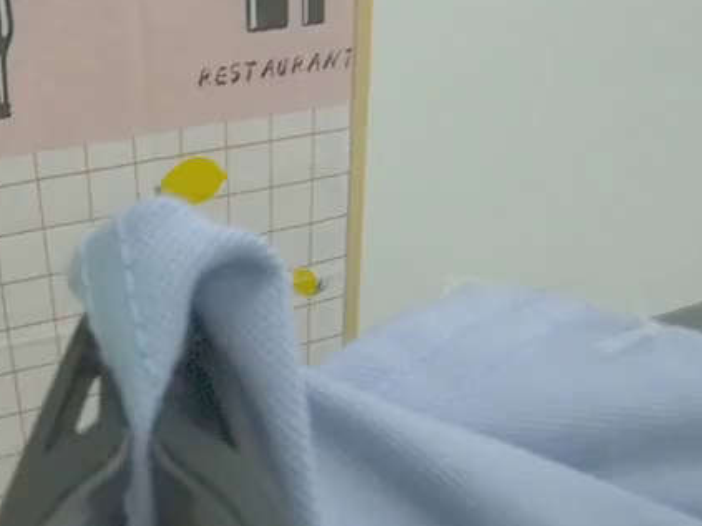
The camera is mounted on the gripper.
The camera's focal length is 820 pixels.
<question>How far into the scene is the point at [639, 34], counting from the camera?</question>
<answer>About 129.4 cm.</answer>
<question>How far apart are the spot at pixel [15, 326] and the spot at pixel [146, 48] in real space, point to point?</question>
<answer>About 28.7 cm.</answer>
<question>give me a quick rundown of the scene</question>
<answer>A light blue knit cloth fills most of the lower part of the view, with part of it lifted at a dark gripper on the left. Behind it is a surface with a white grid pattern, yellow lemon-like shapes and a pink band with lettering. A plain pale surface takes up the upper right.</answer>
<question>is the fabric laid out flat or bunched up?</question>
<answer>It's bunched up, with part of it raised in a fold near the gripper.</answer>
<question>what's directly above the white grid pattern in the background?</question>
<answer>A pink band with the word RESTAURANT on it is directly above the grid.</answer>
